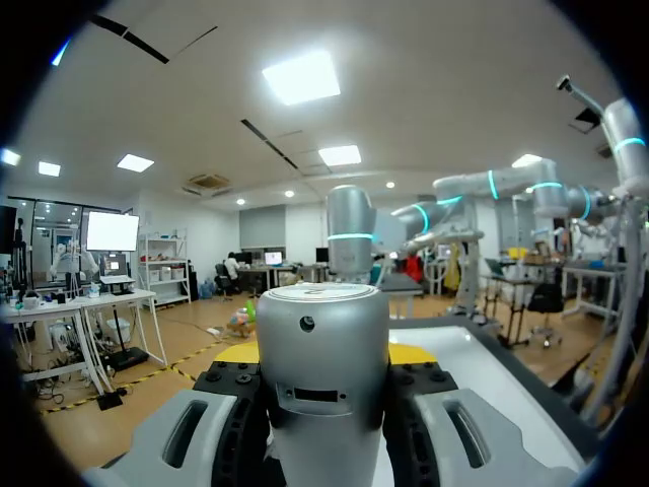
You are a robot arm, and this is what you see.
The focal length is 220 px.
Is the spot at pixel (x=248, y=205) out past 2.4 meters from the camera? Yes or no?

yes

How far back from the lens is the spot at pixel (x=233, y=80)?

1.40 meters

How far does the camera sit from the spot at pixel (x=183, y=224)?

4.25 meters

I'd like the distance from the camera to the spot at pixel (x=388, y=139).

2.73 meters

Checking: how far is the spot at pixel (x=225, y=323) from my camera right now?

2.94 meters

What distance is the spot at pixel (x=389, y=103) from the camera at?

1.93 meters

